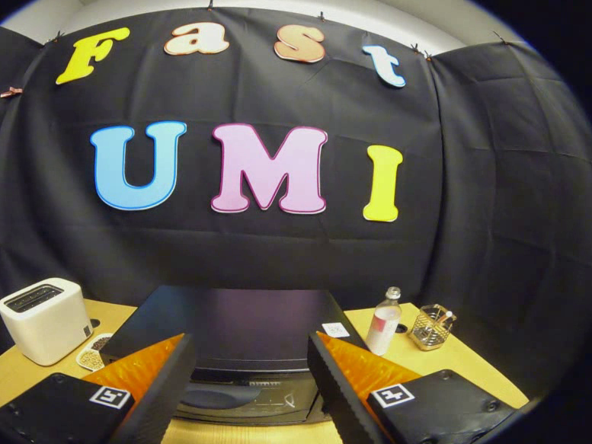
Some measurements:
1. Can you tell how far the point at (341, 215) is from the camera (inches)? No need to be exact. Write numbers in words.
Thirty-four inches.
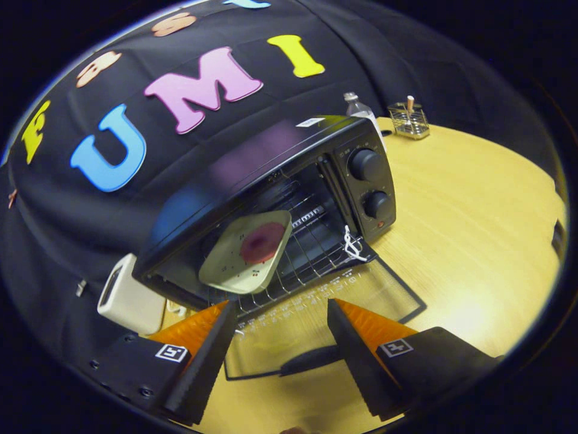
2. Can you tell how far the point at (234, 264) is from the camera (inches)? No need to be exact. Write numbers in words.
Ten inches.
